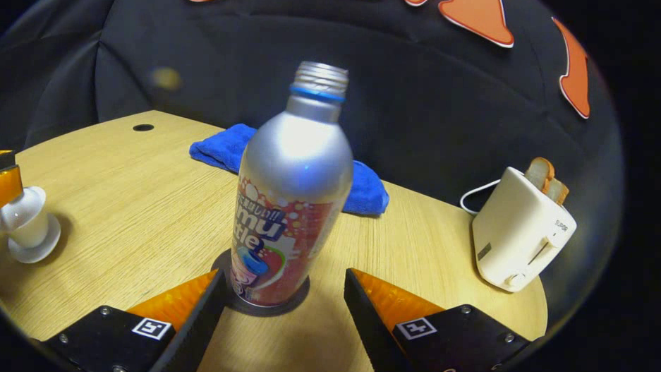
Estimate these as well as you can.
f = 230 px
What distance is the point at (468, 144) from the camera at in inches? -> About 12.8 inches
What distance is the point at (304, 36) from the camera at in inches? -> About 11.0 inches
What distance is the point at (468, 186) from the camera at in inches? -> About 15.1 inches
